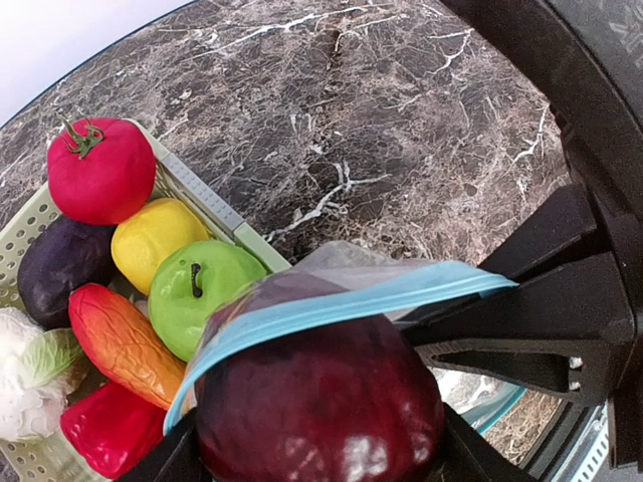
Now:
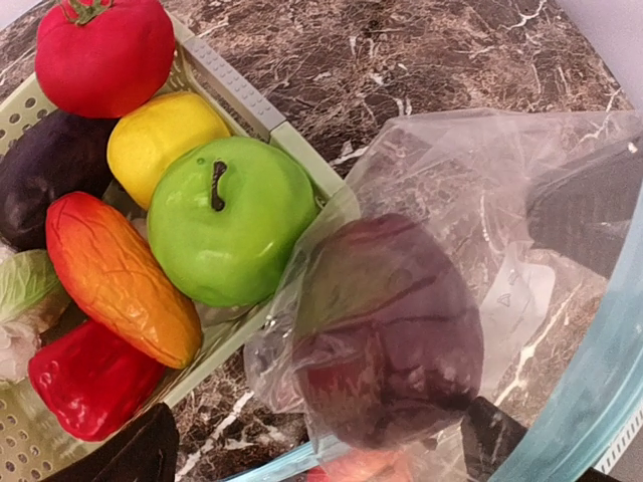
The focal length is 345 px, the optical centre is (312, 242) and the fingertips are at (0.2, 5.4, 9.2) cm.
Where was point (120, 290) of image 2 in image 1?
[133, 358]
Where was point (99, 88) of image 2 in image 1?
[102, 205]
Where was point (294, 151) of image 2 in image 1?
[251, 245]
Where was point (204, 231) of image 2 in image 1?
[189, 313]
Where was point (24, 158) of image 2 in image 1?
[46, 256]
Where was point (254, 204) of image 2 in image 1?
[222, 291]
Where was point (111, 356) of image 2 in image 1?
[128, 409]
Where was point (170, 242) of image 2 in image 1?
[166, 321]
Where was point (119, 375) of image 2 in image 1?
[135, 423]
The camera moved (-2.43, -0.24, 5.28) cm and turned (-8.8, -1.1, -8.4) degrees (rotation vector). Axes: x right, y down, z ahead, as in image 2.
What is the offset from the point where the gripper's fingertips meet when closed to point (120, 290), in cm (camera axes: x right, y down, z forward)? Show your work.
Match in image 1: (133, 358)
Lens distortion: too large to triangulate
Estimated depth ≈ 13.2 cm
Right of the camera ≈ -8.3 cm
Down from the camera ≈ 2.1 cm
Offset = (right, down, depth) − fingertips = (-8.3, 2.1, 13.2) − (0.2, 5.4, 9.2) = (-8.5, -3.3, 4.0) cm
If I closed now, would that point be between the fingertips? no
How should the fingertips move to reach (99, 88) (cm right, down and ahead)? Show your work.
Match in image 1: (102, 205)
Lens distortion: too large to triangulate
Estimated depth ≈ 13.0 cm
Right of the camera ≈ -10.0 cm
Down from the camera ≈ -7.2 cm
Offset = (right, down, depth) − fingertips = (-10.0, -7.2, 13.0) − (0.2, 5.4, 9.2) = (-10.2, -12.6, 3.8) cm
If I closed now, would that point be between the fingertips? no
